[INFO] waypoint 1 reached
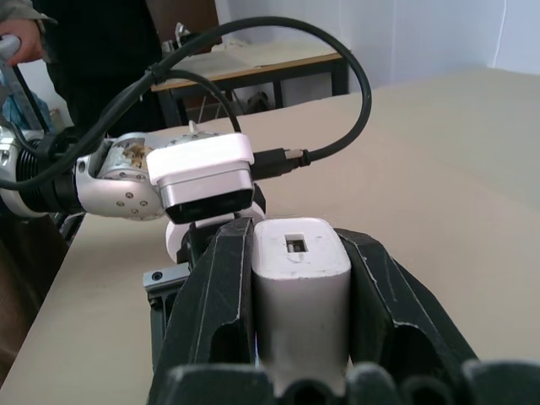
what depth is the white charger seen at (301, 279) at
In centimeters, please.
7.2 cm.
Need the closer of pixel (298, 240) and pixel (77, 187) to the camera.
Pixel (298, 240).
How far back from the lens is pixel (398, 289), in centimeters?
6.5 cm.
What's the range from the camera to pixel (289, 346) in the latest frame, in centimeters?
7.7 cm.
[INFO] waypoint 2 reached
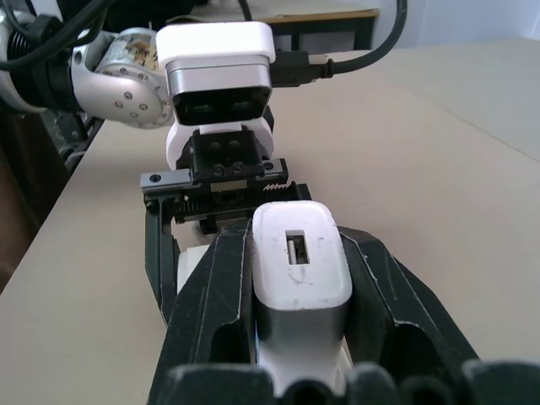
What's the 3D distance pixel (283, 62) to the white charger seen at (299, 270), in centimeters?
11.5 cm.
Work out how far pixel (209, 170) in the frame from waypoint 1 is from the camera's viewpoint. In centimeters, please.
15.6 cm.
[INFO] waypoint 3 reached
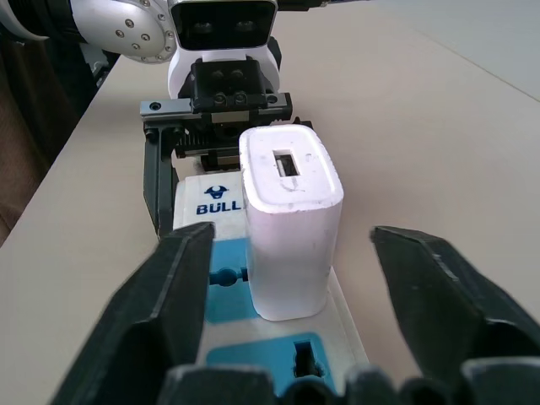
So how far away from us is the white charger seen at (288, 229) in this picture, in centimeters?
9.4 cm.
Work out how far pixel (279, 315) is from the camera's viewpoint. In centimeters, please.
11.6 cm.
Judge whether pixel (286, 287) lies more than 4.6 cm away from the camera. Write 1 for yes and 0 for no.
1
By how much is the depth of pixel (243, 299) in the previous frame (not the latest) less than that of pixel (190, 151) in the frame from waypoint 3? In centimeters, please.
13.9 cm.
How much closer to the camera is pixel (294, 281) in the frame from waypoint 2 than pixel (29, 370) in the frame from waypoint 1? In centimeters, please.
15.6 cm.
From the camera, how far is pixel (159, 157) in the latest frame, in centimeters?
17.2 cm.
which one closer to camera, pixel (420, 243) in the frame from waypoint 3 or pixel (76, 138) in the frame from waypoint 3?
Pixel (420, 243) in the frame from waypoint 3.
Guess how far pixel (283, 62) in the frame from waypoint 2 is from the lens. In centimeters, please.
15.9 cm.
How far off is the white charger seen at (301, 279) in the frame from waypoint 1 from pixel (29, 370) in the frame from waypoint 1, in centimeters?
25.5 cm.
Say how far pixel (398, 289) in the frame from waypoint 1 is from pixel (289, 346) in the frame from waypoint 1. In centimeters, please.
2.9 cm.
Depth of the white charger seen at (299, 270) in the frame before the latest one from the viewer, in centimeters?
7.7 cm.
